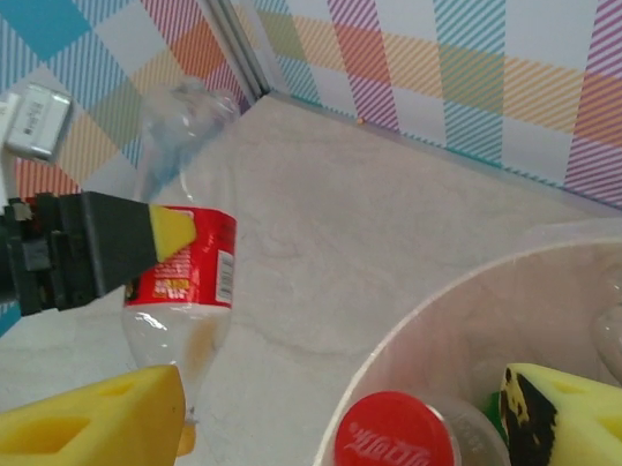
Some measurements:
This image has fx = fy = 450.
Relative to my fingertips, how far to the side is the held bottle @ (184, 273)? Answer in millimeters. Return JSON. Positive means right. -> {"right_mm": -97}
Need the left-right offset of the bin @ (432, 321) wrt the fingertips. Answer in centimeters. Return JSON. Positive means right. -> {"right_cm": 4.5}
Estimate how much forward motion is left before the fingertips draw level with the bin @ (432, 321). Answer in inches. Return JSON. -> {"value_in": 4.1}
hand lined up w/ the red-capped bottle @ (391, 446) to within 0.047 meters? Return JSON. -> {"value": true}
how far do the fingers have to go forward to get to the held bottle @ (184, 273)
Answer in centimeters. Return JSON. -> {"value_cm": 17.2}
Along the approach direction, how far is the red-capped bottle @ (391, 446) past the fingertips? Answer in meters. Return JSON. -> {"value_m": 0.006}
